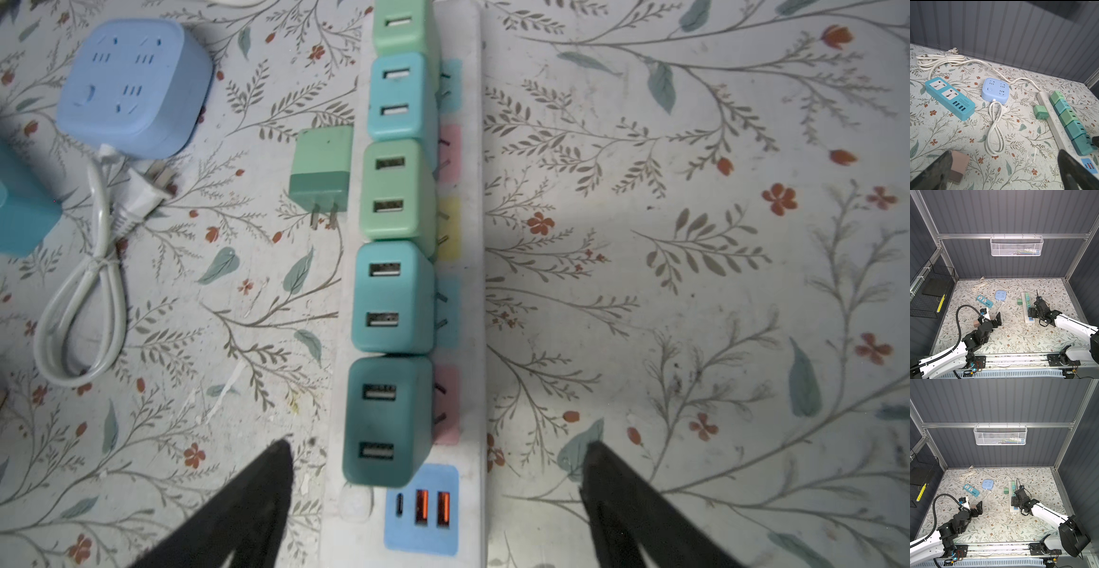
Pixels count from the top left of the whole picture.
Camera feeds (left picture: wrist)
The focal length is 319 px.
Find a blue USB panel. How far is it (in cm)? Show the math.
Location: (420, 540)
Edges: (387, 506), (458, 510)
Span in pixels = √((458 − 387)² + (510 − 506)²) = 71 px
Actual span ≈ 3.2 cm
Distance = focal length × actual span ÷ span in pixels = 319 × 3.2 ÷ 71 = 14.4 cm
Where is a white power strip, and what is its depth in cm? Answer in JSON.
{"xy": [472, 294], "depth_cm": 15.3}
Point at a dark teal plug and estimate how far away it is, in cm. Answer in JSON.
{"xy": [390, 417], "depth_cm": 10.9}
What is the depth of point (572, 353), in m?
0.176
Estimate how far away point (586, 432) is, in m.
0.167
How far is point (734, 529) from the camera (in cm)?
14.9
